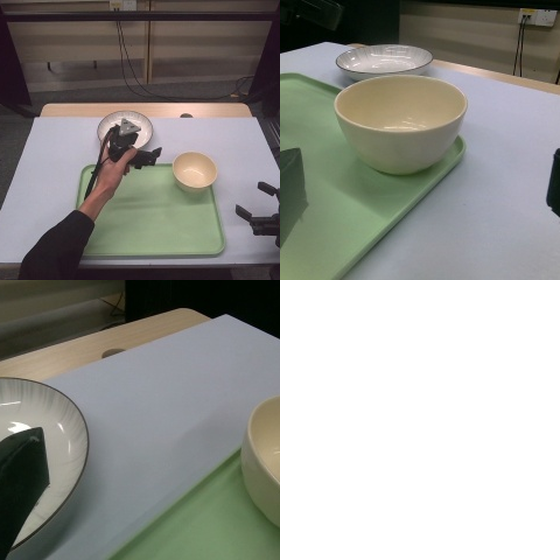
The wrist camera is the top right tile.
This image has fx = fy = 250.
1. The cream bowl located at (x=400, y=120): how wide, in cm?
Roughly 10.3 cm
2. The cream bowl located at (x=400, y=120) — depth, in cm?
Roughly 29.8 cm
